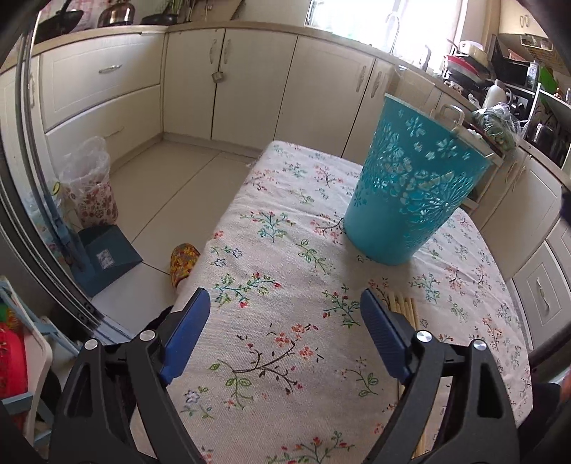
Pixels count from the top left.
**What's the spatial distance between the surface at (227, 302) and the surface at (167, 179)?**
approx. 1.002m

**Is the surface at (155, 296) at a shallower depth than the surface at (167, 179)? Answer yes or no.**
yes

**What's the distance between the surface at (249, 390) and the surface at (294, 235)?**
approx. 0.156m

**For the surface at (218, 49) and the surface at (354, 169), whose distance to the camera is larger?**
the surface at (218, 49)

**Find the distance between the surface at (227, 302) and the camera.**
approx. 0.158m

**Need depth of the surface at (249, 390) from the camera.**
approx. 0.114m

